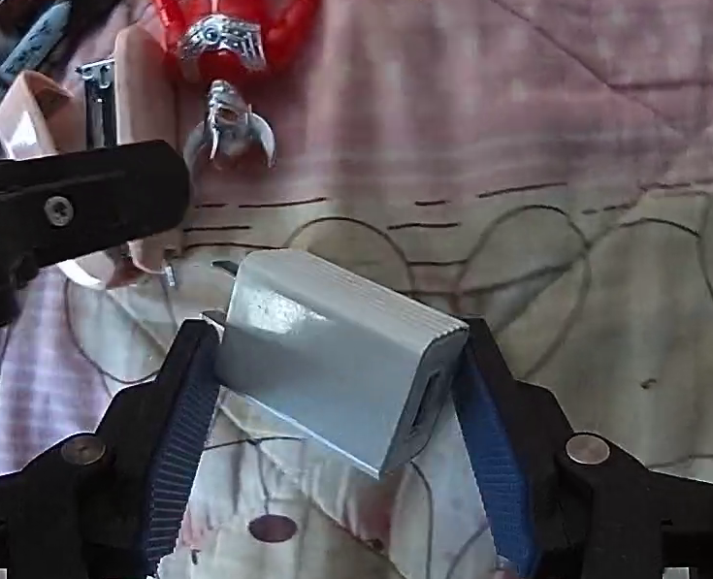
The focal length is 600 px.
As the crow flies, the white rectangular charger seen at 339,363 to pixel 598,191 is 0.067 m.
The depth at the white rectangular charger seen at 339,363 is 0.104 m.
Going straight from pixel 137,226 to pixel 175,306 covers 0.038 m.
Of pixel 239,71 and pixel 563,476, the one with the larger depth is pixel 239,71.
The camera sees pixel 137,226 at a depth of 0.106 m.
Judging by eye, pixel 175,306 is 0.140 m from the camera.
The distance between the lens and pixel 254,85 is 0.137 m.
Pixel 27,361 is at a depth of 0.149 m.
